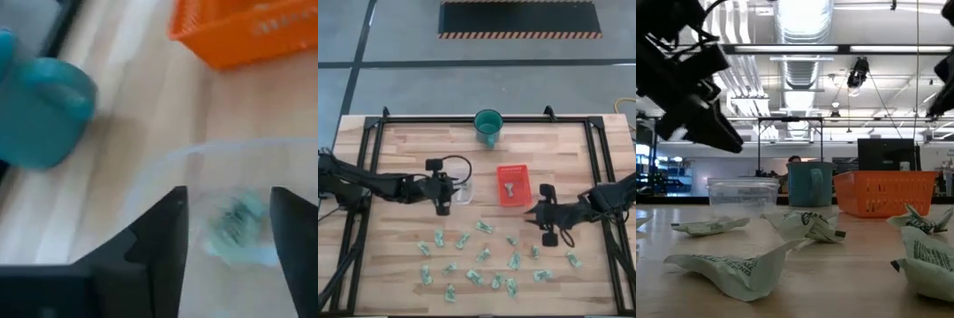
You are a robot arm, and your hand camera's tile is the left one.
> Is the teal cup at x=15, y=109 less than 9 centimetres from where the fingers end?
no
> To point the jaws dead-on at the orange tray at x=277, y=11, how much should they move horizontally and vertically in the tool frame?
right 3.9 centimetres and up 6.8 centimetres
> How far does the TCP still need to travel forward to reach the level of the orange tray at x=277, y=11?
12.6 centimetres
